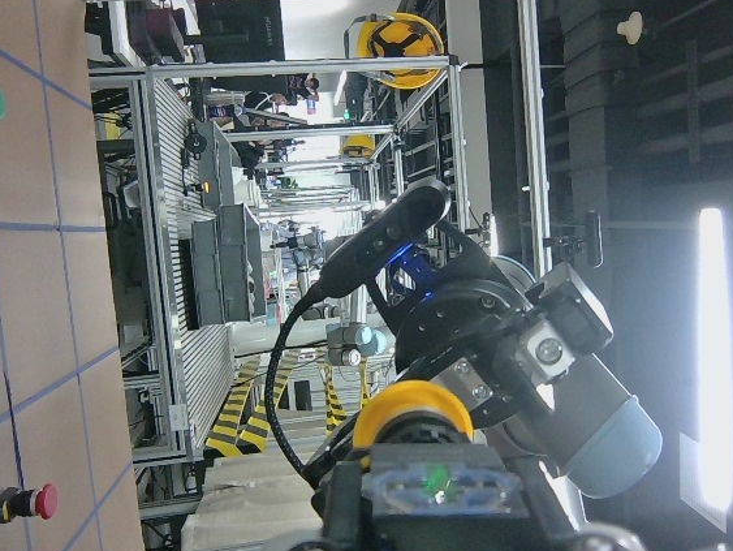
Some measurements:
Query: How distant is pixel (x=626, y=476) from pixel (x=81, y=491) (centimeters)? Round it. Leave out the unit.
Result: 89
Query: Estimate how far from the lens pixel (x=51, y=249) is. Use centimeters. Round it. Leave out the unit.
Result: 97
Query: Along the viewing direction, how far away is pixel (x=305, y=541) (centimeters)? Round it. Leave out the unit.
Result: 11
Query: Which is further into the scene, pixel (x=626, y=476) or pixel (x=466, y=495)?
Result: pixel (x=626, y=476)
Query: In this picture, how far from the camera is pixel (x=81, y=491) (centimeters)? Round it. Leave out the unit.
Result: 99
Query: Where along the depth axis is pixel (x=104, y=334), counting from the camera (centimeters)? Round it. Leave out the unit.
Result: 118
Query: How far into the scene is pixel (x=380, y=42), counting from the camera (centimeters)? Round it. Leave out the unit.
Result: 208
